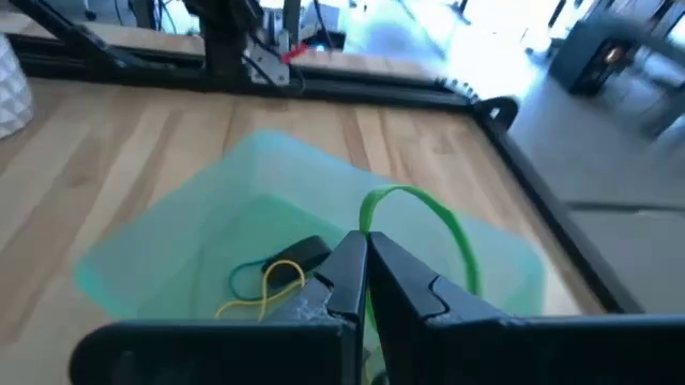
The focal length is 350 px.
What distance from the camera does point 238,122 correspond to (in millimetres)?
428

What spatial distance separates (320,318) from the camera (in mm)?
58

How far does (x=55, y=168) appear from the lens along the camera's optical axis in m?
0.326

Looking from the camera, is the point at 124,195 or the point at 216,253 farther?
the point at 124,195

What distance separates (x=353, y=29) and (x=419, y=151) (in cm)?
312.4

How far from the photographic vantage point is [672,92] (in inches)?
105.02

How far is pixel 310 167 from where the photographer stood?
32.6 centimetres

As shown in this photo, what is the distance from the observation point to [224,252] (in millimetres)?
287

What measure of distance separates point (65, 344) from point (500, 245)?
1.035 ft

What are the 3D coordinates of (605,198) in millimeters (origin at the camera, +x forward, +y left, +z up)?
(1890, -1452, -42)

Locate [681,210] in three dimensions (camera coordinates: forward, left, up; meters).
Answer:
(1.920, -1.897, -0.108)

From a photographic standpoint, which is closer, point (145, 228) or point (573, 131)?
point (145, 228)

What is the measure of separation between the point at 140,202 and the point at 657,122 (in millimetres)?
3495

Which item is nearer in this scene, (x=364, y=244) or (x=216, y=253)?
(x=364, y=244)

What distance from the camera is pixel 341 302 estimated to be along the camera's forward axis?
0.209ft

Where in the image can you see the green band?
(422, 217)

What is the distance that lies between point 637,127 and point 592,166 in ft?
3.062

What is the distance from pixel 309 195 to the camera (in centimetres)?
34.6
